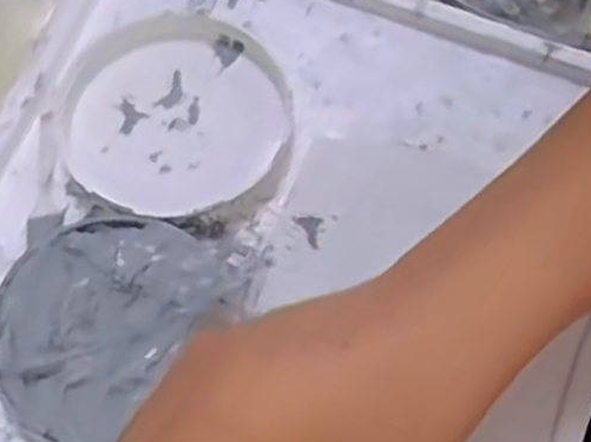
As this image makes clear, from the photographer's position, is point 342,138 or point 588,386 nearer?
point 588,386

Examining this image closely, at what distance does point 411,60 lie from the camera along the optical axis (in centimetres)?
42.3

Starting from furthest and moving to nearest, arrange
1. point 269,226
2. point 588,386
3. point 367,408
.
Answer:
point 269,226, point 588,386, point 367,408

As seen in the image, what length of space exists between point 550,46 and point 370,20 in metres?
0.080

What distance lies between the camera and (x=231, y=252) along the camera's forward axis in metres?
0.393

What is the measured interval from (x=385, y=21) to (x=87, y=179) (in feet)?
0.492

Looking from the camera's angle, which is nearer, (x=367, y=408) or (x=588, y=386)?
(x=367, y=408)

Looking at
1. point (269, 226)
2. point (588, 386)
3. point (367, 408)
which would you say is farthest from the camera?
point (269, 226)

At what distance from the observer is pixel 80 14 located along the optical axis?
0.436 meters

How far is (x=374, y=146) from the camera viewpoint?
0.409 metres

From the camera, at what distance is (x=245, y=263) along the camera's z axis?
39.1 cm

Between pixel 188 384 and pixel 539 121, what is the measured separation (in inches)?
8.94

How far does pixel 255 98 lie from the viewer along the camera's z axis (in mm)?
417

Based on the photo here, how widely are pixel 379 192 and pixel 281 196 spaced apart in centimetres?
4.2

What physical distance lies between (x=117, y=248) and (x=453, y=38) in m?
0.176

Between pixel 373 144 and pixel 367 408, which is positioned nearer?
pixel 367 408

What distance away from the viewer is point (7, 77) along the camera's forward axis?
443mm

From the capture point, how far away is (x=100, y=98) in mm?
420

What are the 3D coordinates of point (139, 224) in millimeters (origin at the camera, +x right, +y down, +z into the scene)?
(-64, 2, 385)

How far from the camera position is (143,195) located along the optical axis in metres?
0.401

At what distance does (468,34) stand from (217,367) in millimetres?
235

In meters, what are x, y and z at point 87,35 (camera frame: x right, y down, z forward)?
(-0.094, -0.083, 0.431)

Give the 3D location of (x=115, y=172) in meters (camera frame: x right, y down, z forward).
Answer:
(-0.078, -0.021, 0.406)
